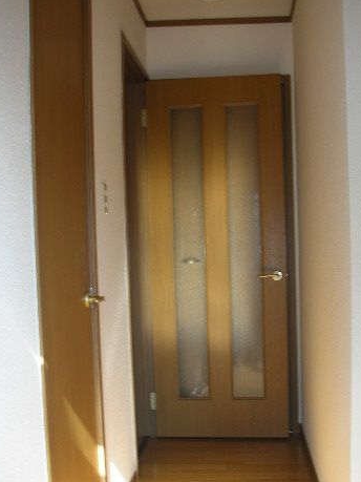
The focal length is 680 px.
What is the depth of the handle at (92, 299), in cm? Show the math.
Opposite edges: (82, 300), (104, 300)
True size ≈ 7.5 cm
Size in the image = 104 - 82 = 22 px
Distance from the camera = focal length * true size / size in the image = 680 * 7.5 / 22 = 231.8 cm
